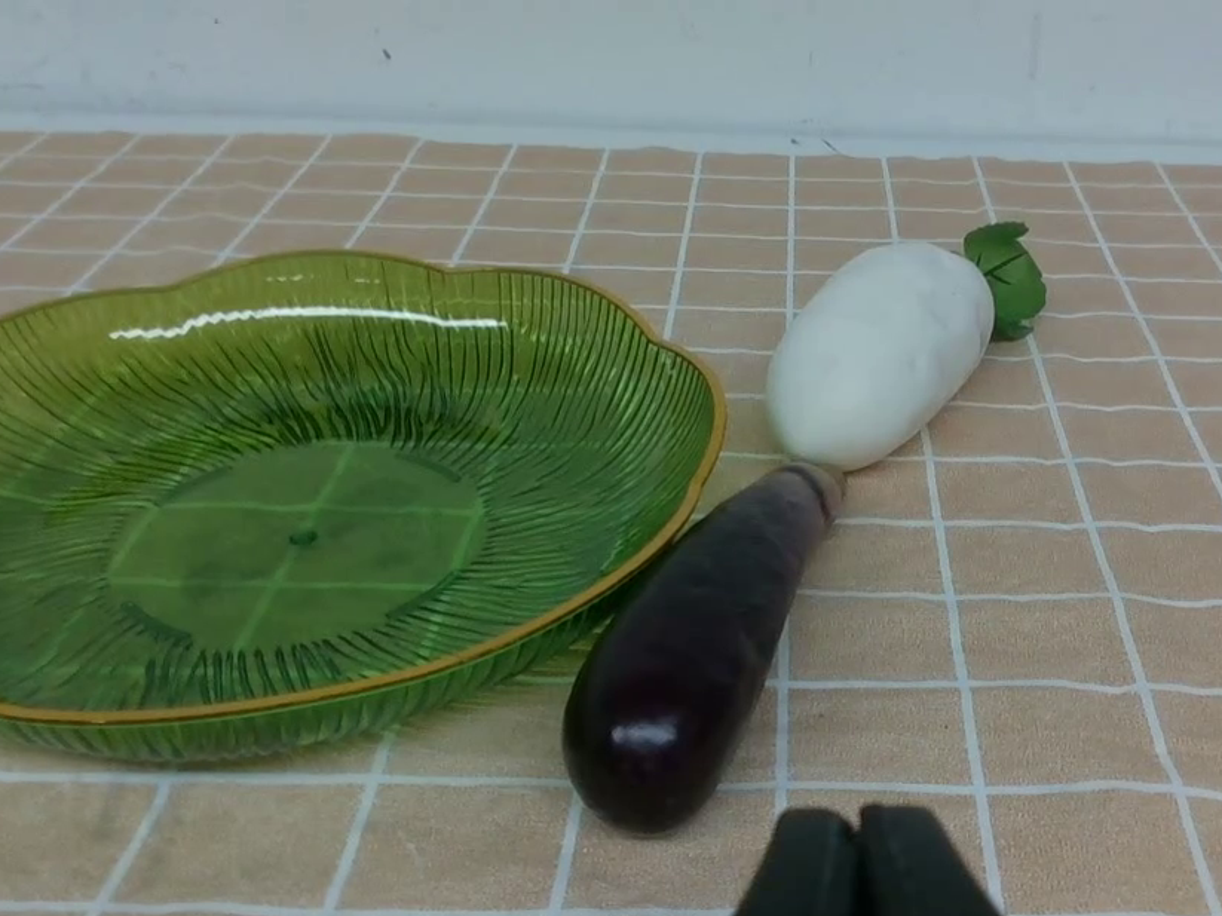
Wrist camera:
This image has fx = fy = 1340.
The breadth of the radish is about 0.058m.
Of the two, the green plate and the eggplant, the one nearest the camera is the eggplant.
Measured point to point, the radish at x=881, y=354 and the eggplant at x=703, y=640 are 0.156m apart.
